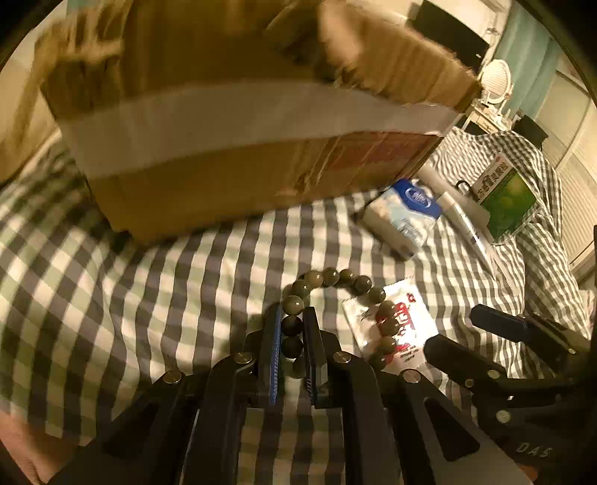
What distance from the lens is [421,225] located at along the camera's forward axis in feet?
0.522

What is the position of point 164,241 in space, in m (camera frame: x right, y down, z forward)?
(-0.084, -0.009, 0.137)

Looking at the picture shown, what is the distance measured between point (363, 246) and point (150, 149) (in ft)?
0.479

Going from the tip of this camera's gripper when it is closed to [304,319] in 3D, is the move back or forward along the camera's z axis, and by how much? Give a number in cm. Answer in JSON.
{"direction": "back", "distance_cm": 2.3}

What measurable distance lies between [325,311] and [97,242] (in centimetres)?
14.3

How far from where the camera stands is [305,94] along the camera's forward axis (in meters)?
0.071

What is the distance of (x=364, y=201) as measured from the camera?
192 mm

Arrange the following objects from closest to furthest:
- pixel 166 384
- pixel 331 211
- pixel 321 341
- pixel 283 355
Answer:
pixel 166 384 < pixel 321 341 < pixel 283 355 < pixel 331 211

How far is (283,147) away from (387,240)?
0.112 m

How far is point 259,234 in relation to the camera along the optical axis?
0.156m

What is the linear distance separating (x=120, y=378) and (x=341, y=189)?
0.194m

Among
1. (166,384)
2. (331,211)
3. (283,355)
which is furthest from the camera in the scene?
(331,211)

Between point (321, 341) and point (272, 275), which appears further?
point (272, 275)

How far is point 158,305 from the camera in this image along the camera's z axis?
116mm

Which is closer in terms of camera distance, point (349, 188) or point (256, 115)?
point (256, 115)

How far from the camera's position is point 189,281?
0.418 feet

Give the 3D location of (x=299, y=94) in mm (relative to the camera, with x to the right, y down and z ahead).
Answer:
(3, -59, 70)

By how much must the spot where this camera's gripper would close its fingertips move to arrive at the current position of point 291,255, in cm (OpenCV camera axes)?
(0.2, -3.4, 1.9)

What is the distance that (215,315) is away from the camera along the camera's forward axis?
0.401ft

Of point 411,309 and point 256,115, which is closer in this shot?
point 256,115

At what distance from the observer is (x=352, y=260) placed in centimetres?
15.7

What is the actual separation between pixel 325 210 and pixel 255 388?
0.459ft

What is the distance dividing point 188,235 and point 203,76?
112 mm

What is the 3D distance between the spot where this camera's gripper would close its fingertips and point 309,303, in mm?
15

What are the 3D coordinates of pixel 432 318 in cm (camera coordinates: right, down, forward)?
(10.7, 4.7, 14.4)

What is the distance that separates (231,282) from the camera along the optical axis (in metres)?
0.133

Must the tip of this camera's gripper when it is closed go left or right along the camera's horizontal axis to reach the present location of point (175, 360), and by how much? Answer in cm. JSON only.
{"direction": "left", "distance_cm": 6.1}
